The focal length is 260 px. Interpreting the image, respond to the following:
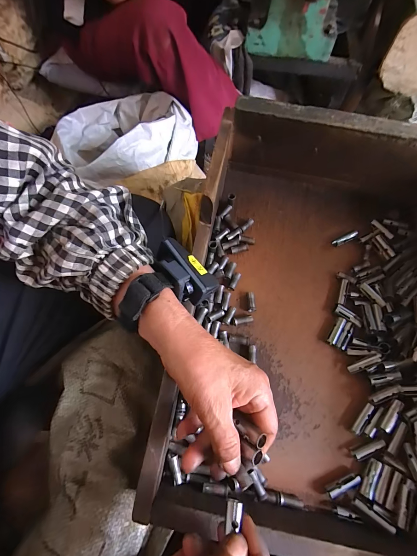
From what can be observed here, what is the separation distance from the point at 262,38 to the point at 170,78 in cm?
24.0

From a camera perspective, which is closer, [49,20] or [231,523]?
[231,523]

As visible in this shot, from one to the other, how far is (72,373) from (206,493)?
7.73 inches

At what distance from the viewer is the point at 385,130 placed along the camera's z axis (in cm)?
31.8

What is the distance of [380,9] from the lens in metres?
1.065

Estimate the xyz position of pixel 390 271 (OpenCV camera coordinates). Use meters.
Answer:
(0.247, -0.009, 0.357)

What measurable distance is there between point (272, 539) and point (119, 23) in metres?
0.943

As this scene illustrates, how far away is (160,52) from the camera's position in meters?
0.566

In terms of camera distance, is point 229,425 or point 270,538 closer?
point 229,425

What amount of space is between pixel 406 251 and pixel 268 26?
60.8 centimetres

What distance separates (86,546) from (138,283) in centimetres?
24.9

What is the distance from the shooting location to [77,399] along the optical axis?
12.09 inches

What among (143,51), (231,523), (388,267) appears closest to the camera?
(231,523)

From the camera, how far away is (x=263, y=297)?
0.353m

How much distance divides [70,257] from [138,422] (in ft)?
0.680

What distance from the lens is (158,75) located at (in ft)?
2.028

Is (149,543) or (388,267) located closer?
(149,543)

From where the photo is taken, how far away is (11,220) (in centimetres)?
23.0

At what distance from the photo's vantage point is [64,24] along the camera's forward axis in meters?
0.730

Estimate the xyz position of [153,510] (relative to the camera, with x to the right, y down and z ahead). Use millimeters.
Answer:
(-48, 201, 227)

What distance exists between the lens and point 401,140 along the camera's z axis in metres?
0.319

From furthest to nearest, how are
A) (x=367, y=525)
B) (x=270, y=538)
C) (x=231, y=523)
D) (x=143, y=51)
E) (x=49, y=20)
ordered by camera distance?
(x=49, y=20) > (x=143, y=51) > (x=367, y=525) > (x=270, y=538) > (x=231, y=523)

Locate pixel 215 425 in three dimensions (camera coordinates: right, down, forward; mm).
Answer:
(5, 107, 191)
